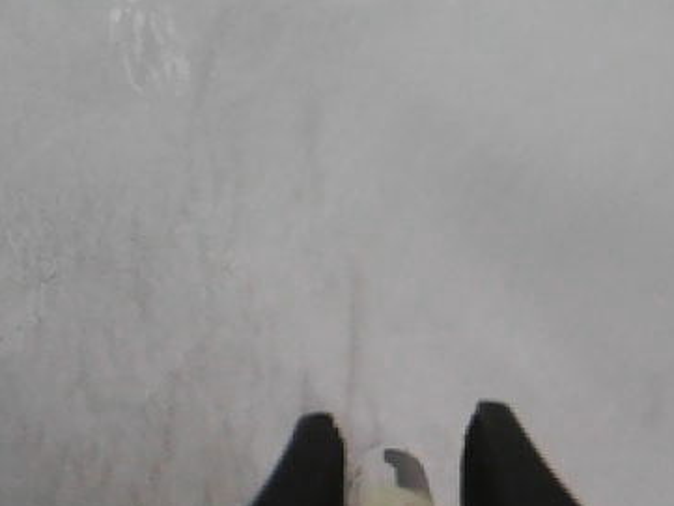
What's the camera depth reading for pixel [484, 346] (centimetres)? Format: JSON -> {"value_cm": 20.0}
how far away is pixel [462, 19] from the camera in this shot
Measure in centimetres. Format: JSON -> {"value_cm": 21.3}
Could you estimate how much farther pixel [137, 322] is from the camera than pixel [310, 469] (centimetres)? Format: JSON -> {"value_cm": 13.4}
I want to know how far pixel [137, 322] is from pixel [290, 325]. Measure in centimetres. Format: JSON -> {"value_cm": 4.1}
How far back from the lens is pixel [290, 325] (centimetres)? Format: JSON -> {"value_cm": 21.7}
